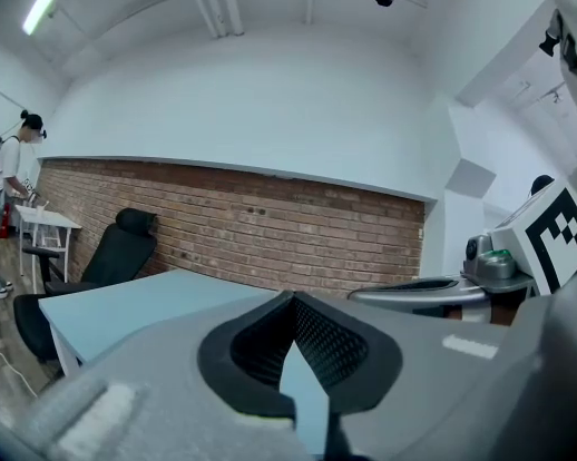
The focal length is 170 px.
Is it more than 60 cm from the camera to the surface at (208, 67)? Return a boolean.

true

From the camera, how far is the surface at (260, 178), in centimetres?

Estimated at 97.5 cm.

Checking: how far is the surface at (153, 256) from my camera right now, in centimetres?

Somewhere near 95.9 cm.

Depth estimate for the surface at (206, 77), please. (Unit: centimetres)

About 86.4 cm.

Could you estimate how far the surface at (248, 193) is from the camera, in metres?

Looks like 0.973 m.

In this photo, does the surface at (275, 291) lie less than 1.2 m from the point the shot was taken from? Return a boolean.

true

